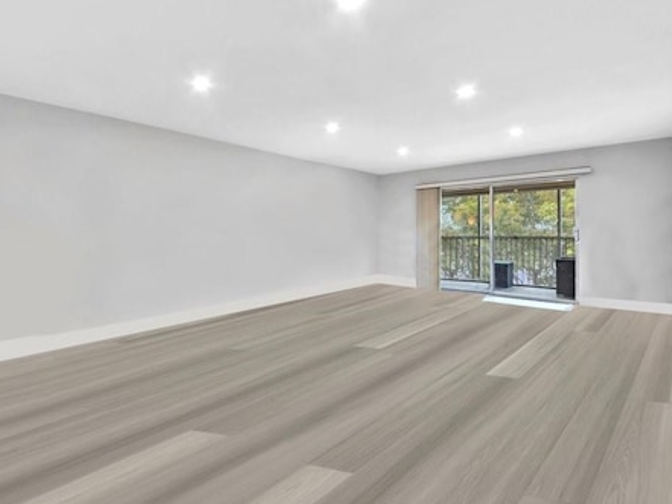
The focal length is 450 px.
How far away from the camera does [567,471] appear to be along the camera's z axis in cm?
206

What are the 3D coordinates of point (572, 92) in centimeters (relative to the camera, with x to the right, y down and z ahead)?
(192, -134, 401)

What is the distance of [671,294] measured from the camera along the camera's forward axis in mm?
6174

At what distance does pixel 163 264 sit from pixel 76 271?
38.7 inches

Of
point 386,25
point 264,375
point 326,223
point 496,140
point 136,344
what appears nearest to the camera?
point 386,25

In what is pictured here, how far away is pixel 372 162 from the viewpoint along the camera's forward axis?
7.38 metres

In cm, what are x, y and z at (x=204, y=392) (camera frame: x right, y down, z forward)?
(-85, 89, 282)

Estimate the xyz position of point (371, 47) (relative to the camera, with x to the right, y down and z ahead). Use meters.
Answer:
(0.21, -1.31, 2.92)

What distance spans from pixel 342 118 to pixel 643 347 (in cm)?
337

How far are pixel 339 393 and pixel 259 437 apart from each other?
75cm

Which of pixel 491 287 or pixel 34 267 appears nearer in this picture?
pixel 34 267

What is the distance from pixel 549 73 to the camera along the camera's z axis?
3530 millimetres

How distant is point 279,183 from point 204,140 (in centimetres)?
150

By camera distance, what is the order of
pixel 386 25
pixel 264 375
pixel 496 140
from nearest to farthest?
pixel 386 25
pixel 264 375
pixel 496 140

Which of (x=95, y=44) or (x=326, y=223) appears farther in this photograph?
(x=326, y=223)

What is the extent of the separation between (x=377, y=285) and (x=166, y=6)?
652cm

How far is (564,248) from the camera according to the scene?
29.7 feet

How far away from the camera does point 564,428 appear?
2.48 metres

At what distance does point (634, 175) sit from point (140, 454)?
6.67 metres

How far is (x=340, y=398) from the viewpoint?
110 inches

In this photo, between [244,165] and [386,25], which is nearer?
[386,25]

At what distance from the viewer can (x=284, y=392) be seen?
287 centimetres

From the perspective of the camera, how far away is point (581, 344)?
14.0 ft
